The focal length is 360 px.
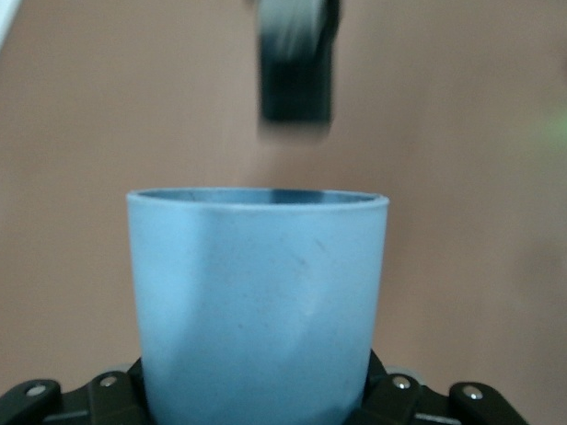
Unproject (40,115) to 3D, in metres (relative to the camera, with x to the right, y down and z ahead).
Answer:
(-0.377, -0.151, 0.556)

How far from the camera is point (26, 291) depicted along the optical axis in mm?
520

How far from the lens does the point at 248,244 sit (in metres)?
0.09

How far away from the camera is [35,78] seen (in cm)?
56.3

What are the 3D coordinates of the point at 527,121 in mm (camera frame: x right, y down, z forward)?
(406, -151, 586)

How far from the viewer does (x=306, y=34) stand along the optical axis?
0.609ft

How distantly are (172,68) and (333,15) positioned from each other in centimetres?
44.2

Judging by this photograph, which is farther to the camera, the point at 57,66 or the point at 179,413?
the point at 57,66

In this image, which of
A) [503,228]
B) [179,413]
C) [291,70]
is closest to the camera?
[179,413]

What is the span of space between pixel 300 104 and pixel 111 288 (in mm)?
453

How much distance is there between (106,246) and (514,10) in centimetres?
77.9

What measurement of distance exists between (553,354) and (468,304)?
15.3 centimetres

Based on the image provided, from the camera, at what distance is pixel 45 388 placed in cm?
10.4

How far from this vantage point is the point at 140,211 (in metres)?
0.09

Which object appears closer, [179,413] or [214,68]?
[179,413]

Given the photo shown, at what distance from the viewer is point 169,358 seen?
0.319ft

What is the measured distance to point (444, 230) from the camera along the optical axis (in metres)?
0.56
